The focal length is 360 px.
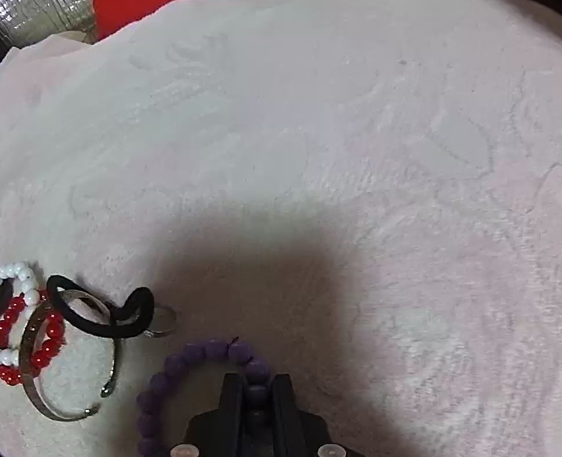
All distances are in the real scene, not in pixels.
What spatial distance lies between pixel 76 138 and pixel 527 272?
332 mm

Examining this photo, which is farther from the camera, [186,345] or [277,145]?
[277,145]

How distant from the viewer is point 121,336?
0.133 meters

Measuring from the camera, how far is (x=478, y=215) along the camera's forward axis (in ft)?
0.478

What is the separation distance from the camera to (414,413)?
106mm

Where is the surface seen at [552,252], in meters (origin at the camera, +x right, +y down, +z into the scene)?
(0.123, 0.004, 0.127)

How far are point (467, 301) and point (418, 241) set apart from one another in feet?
0.109

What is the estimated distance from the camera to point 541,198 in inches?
5.65

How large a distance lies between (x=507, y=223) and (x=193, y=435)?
6.02 inches

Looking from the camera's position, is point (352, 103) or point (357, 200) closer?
point (357, 200)

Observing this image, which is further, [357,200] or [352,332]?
[357,200]

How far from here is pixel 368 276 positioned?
0.463 feet

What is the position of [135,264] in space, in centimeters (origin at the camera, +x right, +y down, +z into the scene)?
(-7.3, 1.7, 16.9)

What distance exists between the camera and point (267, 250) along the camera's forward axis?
0.158 m

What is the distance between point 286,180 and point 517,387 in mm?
139

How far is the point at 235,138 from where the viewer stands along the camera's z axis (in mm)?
207

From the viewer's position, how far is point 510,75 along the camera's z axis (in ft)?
0.665

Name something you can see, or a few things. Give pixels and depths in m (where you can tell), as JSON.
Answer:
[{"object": "pale pink textured cloth", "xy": [421, 172], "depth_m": 0.166}, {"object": "thin silver metal bangle", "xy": [38, 393]}, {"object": "red bead bracelet", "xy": [14, 341]}, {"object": "purple round-bead bracelet", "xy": [177, 371]}, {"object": "black elastic hair tie", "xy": [107, 312]}]
